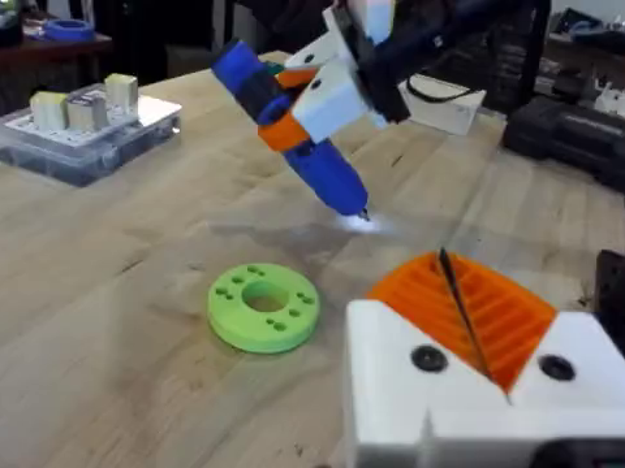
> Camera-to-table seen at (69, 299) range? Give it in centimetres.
37.0
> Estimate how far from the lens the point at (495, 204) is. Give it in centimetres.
60.0
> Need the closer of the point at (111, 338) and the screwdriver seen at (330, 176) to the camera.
point at (111, 338)
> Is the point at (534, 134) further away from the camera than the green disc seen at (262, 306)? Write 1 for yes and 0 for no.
1
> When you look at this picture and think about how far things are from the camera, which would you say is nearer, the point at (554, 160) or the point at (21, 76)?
point at (554, 160)
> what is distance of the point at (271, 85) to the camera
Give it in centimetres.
37.3
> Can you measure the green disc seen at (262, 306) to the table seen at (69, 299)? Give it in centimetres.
14.7
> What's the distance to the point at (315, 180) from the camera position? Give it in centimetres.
41.9
